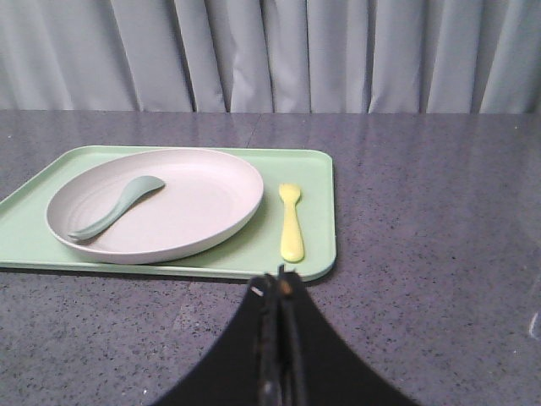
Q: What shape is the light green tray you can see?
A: Rectangular with rounded corners
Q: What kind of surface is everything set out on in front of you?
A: A dark, speckled tabletop
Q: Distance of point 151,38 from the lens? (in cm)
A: 73.2 centimetres
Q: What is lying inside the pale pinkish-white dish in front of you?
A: A grey-green utensil is lying in the dish.
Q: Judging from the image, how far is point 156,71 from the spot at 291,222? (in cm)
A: 47.4 centimetres
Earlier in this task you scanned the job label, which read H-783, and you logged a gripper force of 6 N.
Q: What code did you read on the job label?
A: H-783
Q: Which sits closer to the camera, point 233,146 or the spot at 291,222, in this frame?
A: the spot at 291,222
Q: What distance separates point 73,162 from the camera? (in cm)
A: 59.5 centimetres
